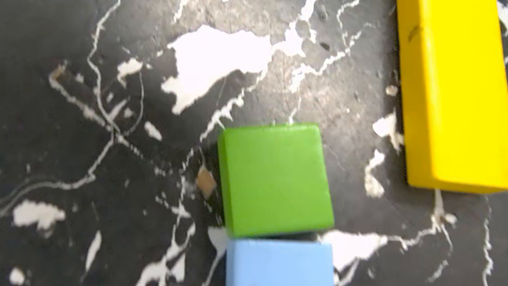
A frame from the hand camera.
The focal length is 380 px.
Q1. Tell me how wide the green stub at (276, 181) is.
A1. About 3.2 cm.

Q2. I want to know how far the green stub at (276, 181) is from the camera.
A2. About 11.1 cm.

